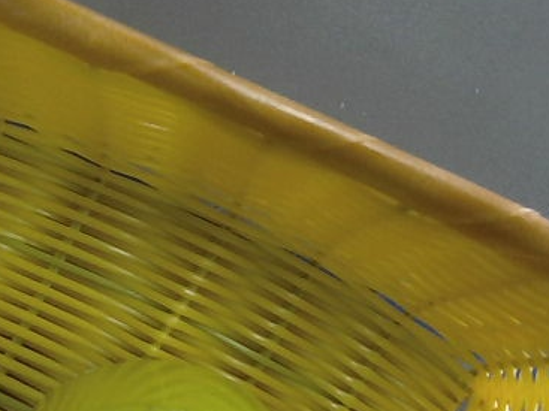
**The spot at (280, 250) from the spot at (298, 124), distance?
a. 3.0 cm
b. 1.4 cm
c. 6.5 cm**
c.

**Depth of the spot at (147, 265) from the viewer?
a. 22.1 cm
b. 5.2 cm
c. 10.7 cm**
a.

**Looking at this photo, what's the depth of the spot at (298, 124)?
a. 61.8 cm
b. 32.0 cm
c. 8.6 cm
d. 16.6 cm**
d.

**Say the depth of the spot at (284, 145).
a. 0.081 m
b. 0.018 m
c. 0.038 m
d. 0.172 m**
d.

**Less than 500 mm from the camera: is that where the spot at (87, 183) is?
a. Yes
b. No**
a.

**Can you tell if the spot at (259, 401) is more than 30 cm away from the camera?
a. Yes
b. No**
b.

